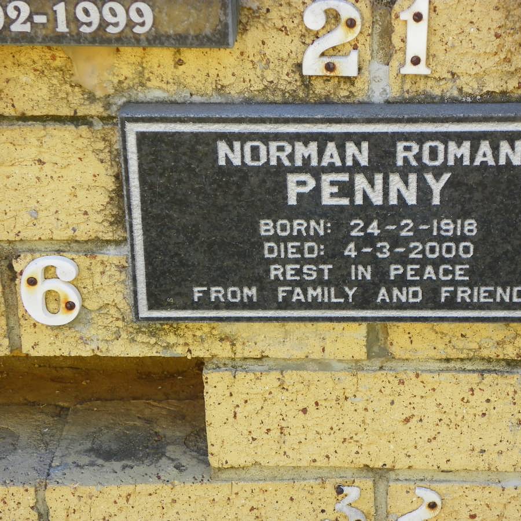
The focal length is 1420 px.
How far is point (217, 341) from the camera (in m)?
0.952
